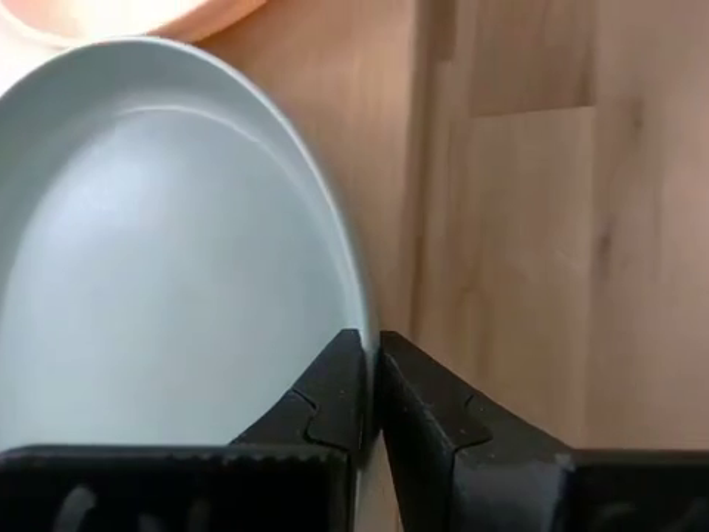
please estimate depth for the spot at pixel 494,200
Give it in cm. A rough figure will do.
about 16 centimetres

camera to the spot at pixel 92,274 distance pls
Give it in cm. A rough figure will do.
about 15 centimetres

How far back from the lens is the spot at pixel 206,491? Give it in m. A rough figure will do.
about 0.03 metres

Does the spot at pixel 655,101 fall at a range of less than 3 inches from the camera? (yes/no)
no

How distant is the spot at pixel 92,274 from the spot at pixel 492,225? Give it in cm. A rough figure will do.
about 13 centimetres

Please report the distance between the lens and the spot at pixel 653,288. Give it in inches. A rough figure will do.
about 6 inches

